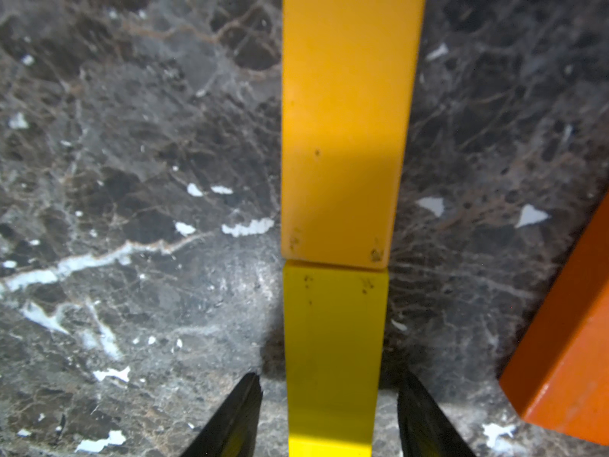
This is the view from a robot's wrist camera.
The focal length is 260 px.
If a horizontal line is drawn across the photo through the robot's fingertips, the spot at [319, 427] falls below it.
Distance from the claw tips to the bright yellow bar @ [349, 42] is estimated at 0.098 meters.
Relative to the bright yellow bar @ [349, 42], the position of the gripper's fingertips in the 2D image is lower.
